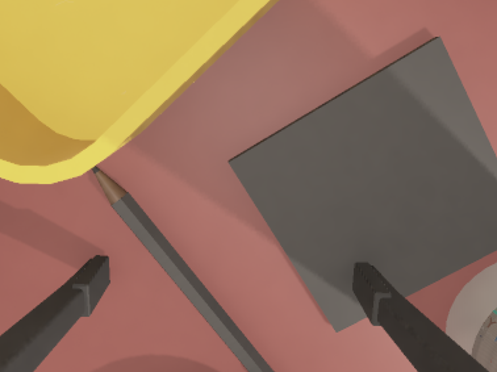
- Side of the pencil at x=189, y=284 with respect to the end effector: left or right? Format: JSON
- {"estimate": "left"}
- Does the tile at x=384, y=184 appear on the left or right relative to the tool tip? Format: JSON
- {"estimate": "right"}
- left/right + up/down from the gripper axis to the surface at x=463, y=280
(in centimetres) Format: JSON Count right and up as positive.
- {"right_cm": 9.6, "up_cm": -0.6}
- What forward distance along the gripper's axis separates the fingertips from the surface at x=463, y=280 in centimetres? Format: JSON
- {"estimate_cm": 0.6}
